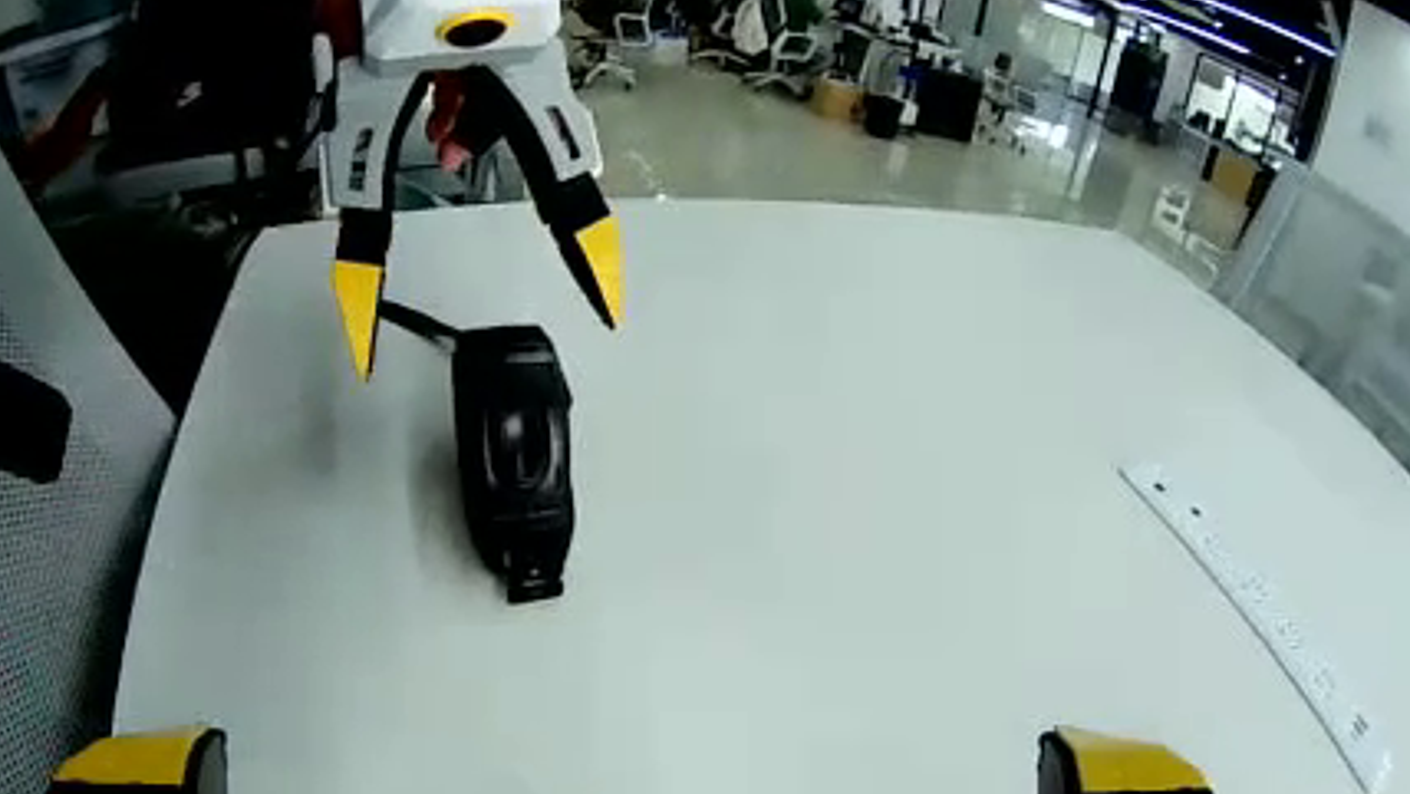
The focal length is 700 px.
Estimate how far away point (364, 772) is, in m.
0.212
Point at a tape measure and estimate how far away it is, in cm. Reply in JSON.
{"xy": [512, 449], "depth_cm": 26.3}
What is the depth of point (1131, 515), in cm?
35.2
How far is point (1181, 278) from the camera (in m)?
0.762
